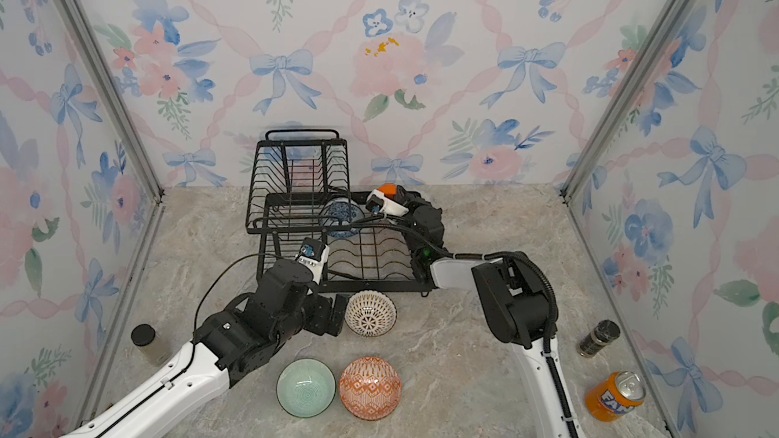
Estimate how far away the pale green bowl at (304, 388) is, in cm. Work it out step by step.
Real span ≈ 11.3 cm
Endpoints: (283, 410), (326, 367)
Span in pixels = √((326 - 283)² + (410 - 367)²) = 61 px
Focal length ≈ 430 px
Distance = focal length × real span / span in pixels = 430 × 11.3 / 61 = 79.7 cm
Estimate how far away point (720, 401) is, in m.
0.772
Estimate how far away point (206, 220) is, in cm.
116.4
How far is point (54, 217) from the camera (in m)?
0.820
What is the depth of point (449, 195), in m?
1.233
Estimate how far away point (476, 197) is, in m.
1.227
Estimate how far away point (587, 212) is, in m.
1.203
